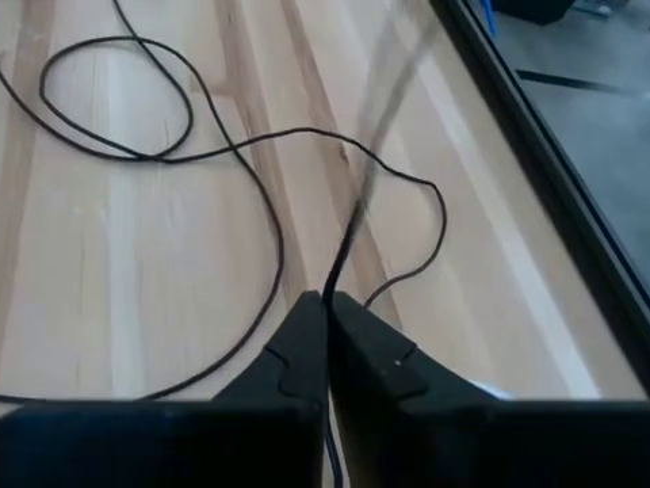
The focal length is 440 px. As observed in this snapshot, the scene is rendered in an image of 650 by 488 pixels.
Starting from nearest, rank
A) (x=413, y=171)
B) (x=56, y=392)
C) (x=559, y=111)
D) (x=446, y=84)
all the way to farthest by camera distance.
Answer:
1. (x=56, y=392)
2. (x=413, y=171)
3. (x=446, y=84)
4. (x=559, y=111)

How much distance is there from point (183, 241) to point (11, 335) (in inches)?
2.94

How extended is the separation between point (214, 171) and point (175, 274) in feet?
0.201

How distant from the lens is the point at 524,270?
0.873ft

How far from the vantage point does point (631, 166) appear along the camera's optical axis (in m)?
2.070

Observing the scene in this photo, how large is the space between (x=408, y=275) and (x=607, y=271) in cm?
13.5

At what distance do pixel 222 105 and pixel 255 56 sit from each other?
0.053 metres

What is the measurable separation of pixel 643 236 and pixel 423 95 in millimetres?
1916

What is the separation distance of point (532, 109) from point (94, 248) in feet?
1.009

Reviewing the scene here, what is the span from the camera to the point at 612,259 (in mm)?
275

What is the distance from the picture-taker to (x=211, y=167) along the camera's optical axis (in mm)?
217

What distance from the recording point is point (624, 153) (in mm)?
2105

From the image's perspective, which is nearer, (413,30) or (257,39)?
(257,39)

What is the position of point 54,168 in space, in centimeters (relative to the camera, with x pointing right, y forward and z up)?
(-12.1, 18.4, 3.4)

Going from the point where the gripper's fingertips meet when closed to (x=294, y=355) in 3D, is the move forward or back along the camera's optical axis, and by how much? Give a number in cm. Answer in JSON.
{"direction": "back", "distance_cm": 3.9}

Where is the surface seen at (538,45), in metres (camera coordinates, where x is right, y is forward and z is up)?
(1.093, 2.346, 1.024)

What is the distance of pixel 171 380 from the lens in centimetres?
16.1

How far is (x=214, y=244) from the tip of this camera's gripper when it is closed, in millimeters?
102

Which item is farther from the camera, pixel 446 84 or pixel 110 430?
pixel 446 84

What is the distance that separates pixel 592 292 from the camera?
10.94 inches

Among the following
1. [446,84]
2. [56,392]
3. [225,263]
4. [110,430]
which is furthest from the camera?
[446,84]

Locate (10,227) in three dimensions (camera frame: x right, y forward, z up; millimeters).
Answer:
(-127, 164, 7)

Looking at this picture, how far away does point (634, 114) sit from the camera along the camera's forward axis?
2.335m

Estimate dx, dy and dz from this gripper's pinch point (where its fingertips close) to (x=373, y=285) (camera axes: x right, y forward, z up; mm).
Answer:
(23, 110, -3)

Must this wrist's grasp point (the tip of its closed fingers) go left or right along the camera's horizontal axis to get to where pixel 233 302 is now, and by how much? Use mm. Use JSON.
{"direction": "left", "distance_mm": 39}

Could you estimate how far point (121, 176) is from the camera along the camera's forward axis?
0.195 metres

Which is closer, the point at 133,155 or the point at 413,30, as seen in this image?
the point at 133,155
